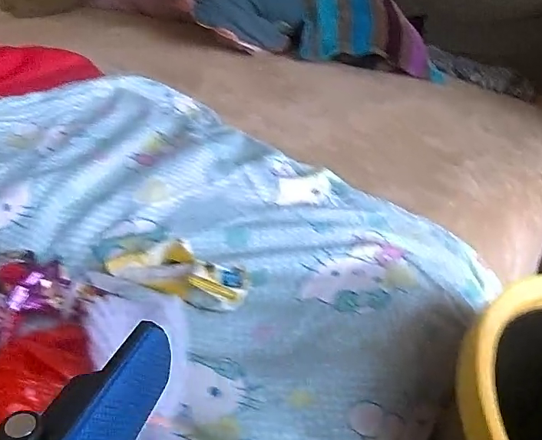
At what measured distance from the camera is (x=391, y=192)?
57.9 cm

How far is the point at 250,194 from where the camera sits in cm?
48.0

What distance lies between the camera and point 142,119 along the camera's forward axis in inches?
23.14

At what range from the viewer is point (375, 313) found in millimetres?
359

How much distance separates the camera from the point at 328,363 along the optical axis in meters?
0.308

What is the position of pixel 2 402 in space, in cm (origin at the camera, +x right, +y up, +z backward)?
(-14.2, -9.3, -20.2)

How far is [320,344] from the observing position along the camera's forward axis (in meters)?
0.327

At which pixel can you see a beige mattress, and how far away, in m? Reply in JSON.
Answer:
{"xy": [394, 126], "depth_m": 0.816}

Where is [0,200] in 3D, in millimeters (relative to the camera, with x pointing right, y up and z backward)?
(-251, 15, -384)

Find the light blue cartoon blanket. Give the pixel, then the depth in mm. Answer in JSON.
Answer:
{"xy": [279, 326], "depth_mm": 344}

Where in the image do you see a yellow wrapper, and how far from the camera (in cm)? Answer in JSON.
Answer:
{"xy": [175, 268], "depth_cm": 35.0}

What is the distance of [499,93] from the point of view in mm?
1223

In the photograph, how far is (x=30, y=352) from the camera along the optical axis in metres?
0.237

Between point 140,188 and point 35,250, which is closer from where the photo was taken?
point 35,250

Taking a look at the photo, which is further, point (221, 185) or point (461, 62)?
point (461, 62)

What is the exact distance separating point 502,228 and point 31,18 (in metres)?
1.489

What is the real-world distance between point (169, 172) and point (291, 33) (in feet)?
2.729

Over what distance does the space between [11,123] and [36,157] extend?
11.0 cm

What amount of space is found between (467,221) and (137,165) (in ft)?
1.293

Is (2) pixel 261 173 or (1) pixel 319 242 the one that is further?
(2) pixel 261 173
